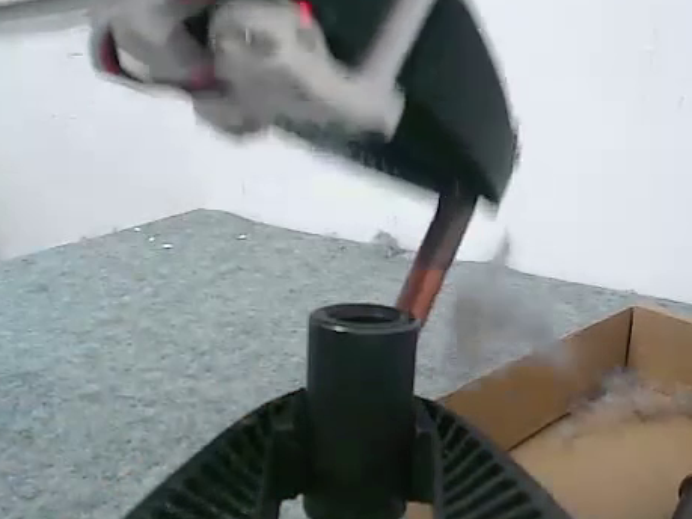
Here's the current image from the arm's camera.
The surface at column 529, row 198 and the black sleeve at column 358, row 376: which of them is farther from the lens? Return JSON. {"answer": "surface at column 529, row 198"}
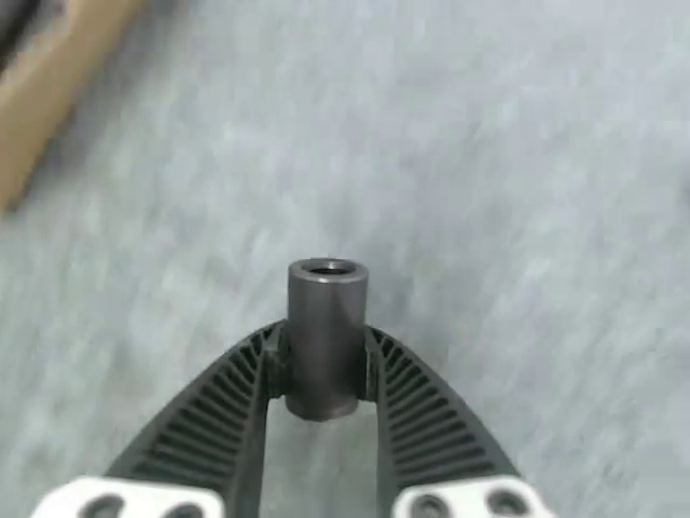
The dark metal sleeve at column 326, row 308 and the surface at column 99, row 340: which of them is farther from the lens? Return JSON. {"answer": "surface at column 99, row 340"}
